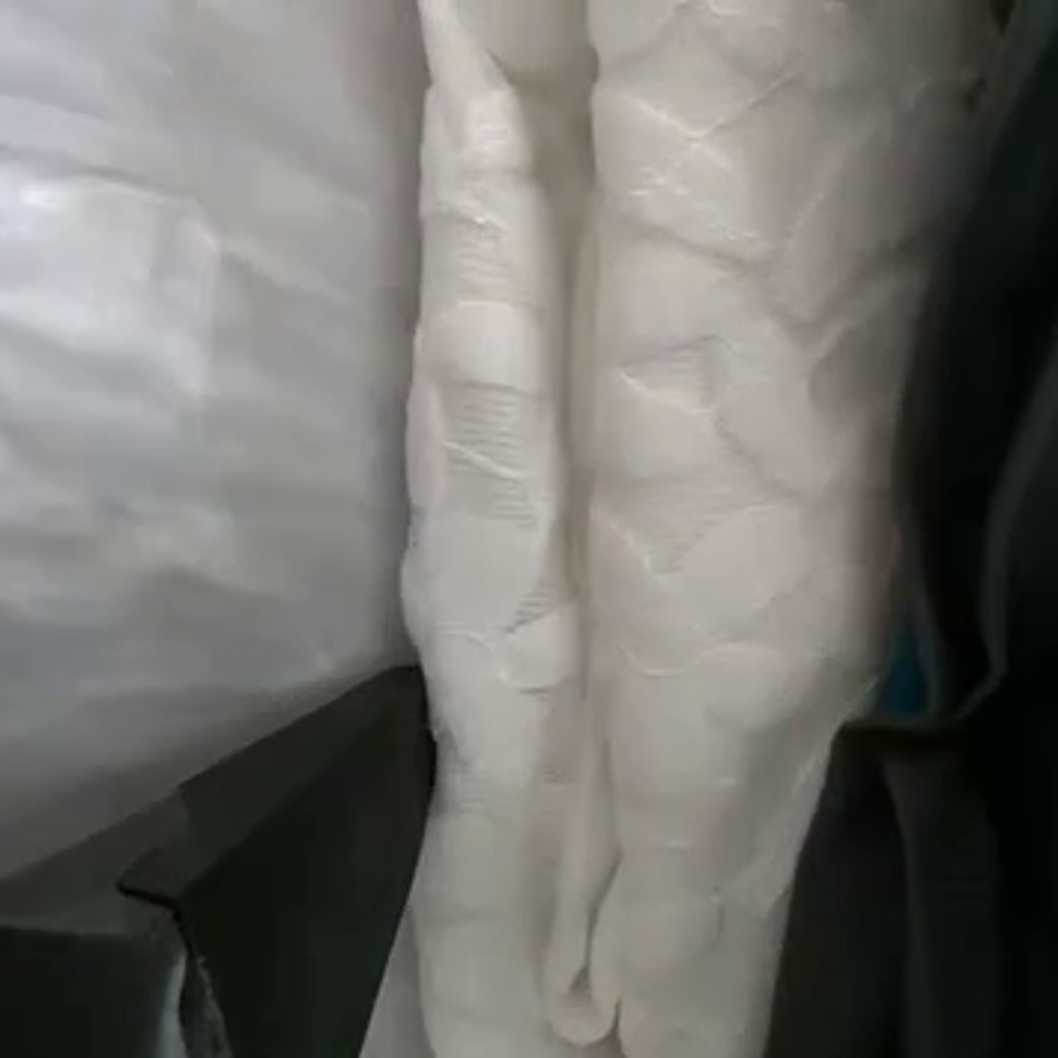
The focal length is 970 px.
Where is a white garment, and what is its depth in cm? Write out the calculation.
Pixel: (667, 330)
Opposite edges: (414, 529), (892, 543)
Size in the image = √((892 - 414)² + (543 - 529)²) = 478 px
Physical size ≈ 5.0 cm
Distance = focal length · physical size / size in the image = 970 · 5.0 / 478 = 10.1 cm
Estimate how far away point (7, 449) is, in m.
0.080
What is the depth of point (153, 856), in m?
0.065
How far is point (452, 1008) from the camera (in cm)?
11.1
